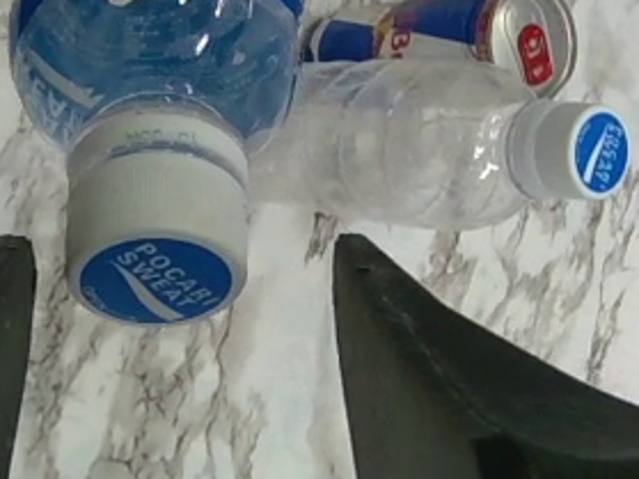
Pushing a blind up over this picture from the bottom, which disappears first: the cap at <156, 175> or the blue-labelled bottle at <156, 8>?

The cap

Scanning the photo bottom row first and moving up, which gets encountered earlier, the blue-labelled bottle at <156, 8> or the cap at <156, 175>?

The cap

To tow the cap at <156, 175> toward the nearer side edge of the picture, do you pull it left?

Yes

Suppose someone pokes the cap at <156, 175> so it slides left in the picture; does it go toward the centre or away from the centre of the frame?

Away from the centre

